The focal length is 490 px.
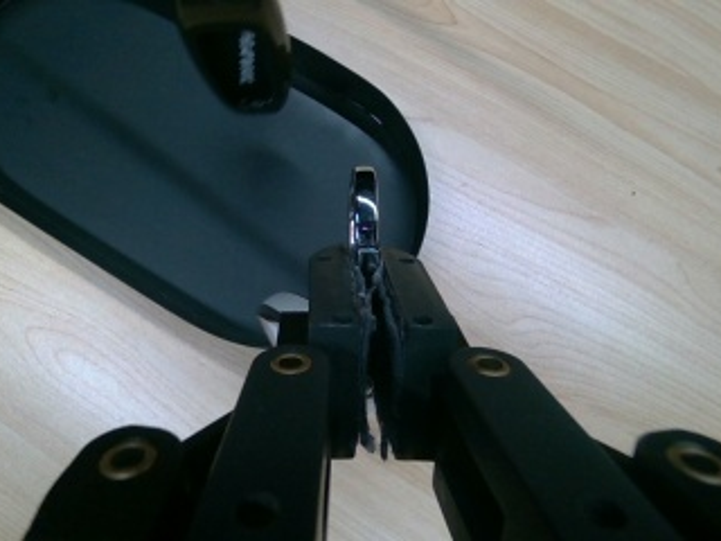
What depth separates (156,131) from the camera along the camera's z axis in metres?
0.274

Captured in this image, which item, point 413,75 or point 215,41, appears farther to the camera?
point 413,75

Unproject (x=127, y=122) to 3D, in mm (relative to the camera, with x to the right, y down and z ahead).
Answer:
(-136, -86, 274)

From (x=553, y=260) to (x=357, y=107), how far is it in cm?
13.9

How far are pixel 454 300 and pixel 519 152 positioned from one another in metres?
0.094

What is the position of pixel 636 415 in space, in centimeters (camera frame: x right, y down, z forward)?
(14.5, 7.7, 26.9)

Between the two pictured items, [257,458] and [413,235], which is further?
[413,235]

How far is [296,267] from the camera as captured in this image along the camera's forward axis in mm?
268

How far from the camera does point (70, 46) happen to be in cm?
27.8

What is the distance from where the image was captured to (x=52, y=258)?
262 mm

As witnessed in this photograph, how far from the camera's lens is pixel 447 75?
0.957 ft

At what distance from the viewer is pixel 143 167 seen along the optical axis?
10.66 inches

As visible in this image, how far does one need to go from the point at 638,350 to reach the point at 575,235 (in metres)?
0.070

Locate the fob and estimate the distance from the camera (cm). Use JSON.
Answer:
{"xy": [233, 50], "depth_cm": 18.5}

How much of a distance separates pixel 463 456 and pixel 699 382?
0.866 feet

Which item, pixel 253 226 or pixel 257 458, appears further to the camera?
pixel 253 226

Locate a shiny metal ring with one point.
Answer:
(363, 208)

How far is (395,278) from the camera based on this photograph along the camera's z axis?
95 mm

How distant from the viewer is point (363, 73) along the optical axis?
0.289 meters
